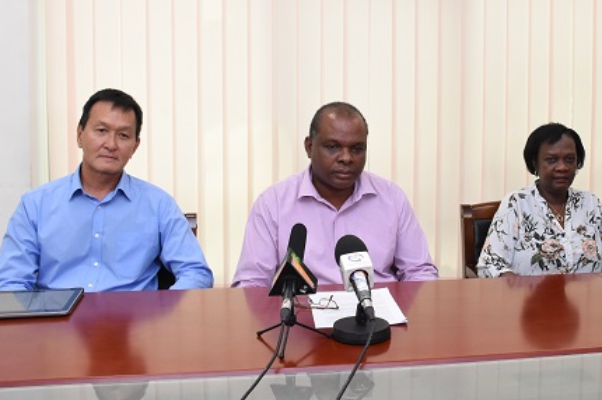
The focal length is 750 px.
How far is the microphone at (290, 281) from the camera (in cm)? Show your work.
Edge pixels: (301, 223), (289, 327)
Physical size across the view ≈ 23.0 cm
Size in the image = √((301 - 289)² + (327 - 223)²) = 105 px
Distance from the camera = focal length × physical size / size in the image = 750 × 23.0 / 105 = 164.3 cm
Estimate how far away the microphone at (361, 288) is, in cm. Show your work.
Edge pixels: (353, 234), (353, 345)
Physical size across the view ≈ 24.2 cm
Size in the image = 345 - 234 = 111 px
Distance from the camera = focal length × physical size / size in the image = 750 × 24.2 / 111 = 163.5 cm
